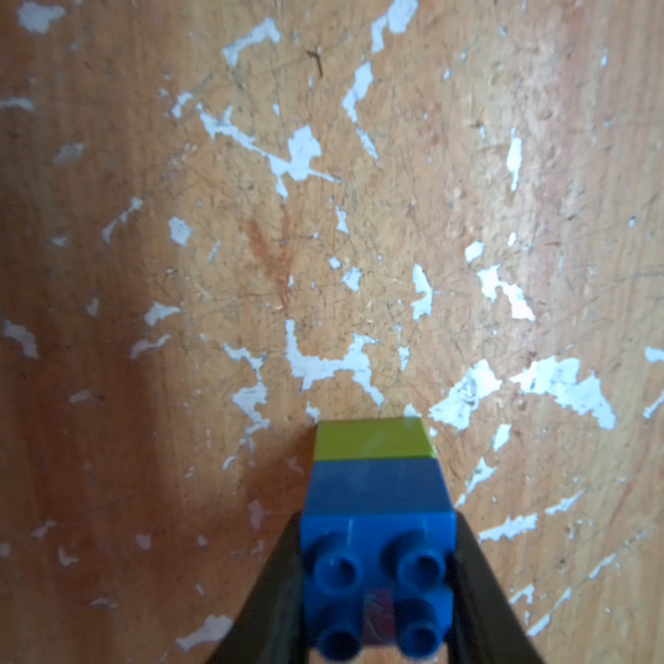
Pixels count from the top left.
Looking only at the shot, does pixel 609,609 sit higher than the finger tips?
no
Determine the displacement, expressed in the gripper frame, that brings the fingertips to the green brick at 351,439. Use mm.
7 mm to the left, 19 mm up, 11 mm forward
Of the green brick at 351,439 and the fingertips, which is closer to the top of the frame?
the green brick at 351,439
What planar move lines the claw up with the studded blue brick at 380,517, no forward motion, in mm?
0 mm to the right, 25 mm up
